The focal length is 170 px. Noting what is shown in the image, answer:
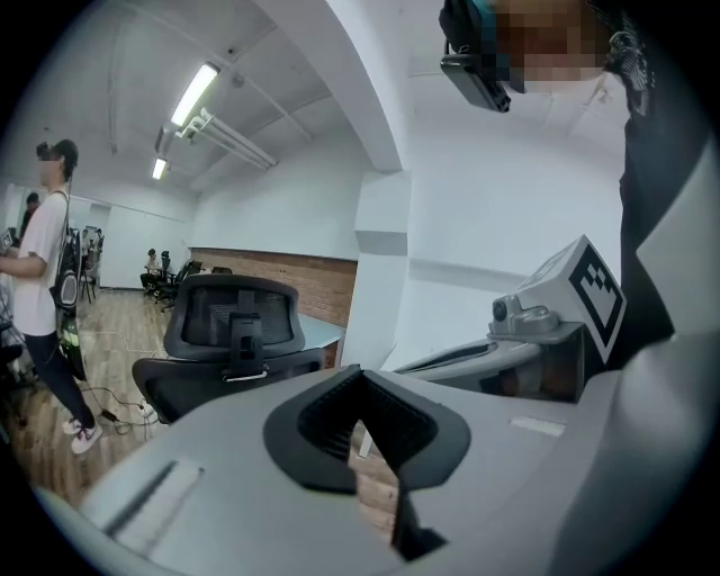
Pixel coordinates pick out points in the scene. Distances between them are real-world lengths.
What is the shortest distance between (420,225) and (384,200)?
0.367m

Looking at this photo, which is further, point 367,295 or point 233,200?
point 233,200

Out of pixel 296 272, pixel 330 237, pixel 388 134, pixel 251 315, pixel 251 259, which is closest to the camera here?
pixel 251 315

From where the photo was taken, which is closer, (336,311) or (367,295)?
(367,295)

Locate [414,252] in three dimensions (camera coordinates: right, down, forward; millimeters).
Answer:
(443, -276, 1350)

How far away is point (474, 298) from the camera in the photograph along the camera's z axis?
1186 mm

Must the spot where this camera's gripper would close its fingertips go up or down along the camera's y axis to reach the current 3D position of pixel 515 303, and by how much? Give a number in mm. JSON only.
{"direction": "up", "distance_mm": 40}

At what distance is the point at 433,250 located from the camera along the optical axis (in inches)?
51.01

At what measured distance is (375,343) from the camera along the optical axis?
1.377m

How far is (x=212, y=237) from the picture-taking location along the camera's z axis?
2850 mm

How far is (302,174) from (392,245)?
1.606 meters

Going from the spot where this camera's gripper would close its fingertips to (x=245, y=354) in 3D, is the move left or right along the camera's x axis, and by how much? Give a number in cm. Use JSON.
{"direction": "left", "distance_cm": 24.3}

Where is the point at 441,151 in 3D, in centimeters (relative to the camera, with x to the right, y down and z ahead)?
(75.8, -126.6, 126.0)

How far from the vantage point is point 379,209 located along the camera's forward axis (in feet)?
4.096

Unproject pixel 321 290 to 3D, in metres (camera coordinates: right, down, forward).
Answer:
(-0.434, 0.053, 1.838)

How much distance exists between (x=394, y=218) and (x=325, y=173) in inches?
46.01

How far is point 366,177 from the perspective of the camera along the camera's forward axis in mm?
1315

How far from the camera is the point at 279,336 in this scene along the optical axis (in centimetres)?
41.1

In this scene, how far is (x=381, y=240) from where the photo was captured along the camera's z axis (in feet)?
4.223

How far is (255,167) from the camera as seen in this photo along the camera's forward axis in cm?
236.2

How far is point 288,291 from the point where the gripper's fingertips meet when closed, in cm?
36.4

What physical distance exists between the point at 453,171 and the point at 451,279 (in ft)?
3.175

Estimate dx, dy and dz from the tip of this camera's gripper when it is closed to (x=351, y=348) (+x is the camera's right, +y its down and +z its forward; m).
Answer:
(-0.089, 0.500, 1.345)

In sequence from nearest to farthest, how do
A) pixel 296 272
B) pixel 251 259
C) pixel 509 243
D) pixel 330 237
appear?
pixel 509 243 < pixel 330 237 < pixel 296 272 < pixel 251 259

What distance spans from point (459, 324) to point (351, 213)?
1394 millimetres

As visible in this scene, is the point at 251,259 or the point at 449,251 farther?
the point at 251,259

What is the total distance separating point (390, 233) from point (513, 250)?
981mm
